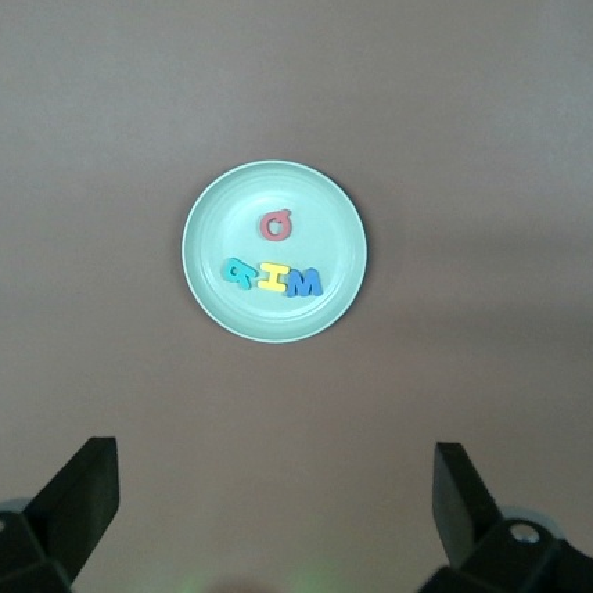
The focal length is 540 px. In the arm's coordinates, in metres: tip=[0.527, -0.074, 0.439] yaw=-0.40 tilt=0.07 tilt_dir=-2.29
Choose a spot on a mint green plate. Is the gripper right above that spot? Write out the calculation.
Mint green plate: at (326, 243)
Going straight down, the gripper lands at: (310, 261)
Gap right in the picture ≈ 0.017 m
Gap up in the picture ≈ 0.020 m
Picture right, in the arm's axes = (cos(yaw), sin(yaw)) = (cos(-0.40), sin(-0.40)) = (0.921, -0.389)
Picture up, in the arm's axes = (-sin(yaw), cos(yaw)) = (0.389, 0.921)
Move = gap right × picture right + gap up × picture up = 0.017 × (0.921, -0.389) + 0.020 × (0.389, 0.921) = (0.023, 0.012) m
Goal = tip + move = (0.527, -0.074) + (0.023, 0.012) = (0.550, -0.062) m
Distance to move = √(0.023² + 0.012²) = 0.026 m
Lined up (within 0.02 m)? 0.026 ≥ 0.02, so no
